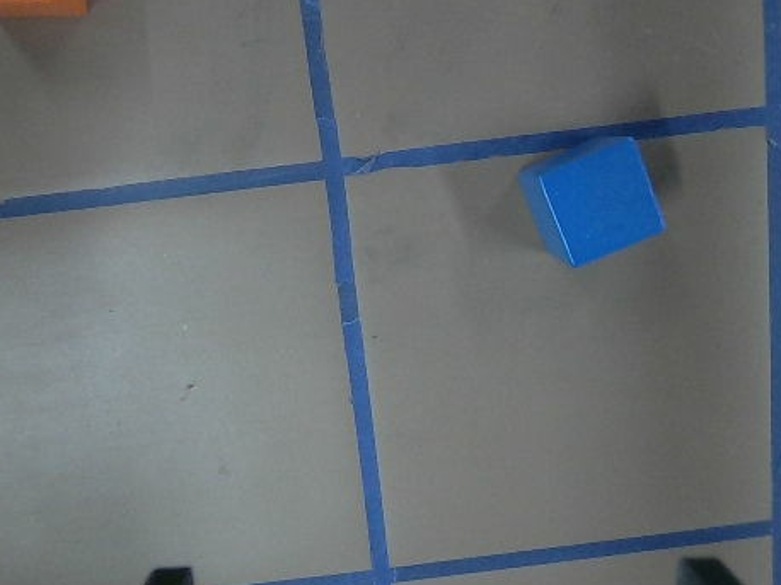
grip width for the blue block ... 0.06m
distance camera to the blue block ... 0.38m
